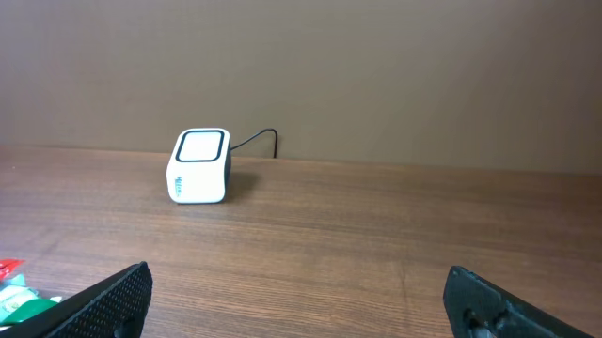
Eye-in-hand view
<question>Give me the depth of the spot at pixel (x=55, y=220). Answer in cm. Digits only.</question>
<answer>44.6</answer>
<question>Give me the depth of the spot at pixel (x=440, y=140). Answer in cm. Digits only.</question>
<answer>58.8</answer>
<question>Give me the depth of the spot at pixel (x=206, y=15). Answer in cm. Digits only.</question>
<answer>54.4</answer>
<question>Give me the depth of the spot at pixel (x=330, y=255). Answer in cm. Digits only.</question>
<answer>37.6</answer>
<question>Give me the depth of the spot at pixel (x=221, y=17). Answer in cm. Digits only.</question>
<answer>54.3</answer>
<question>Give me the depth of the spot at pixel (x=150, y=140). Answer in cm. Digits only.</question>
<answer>67.6</answer>
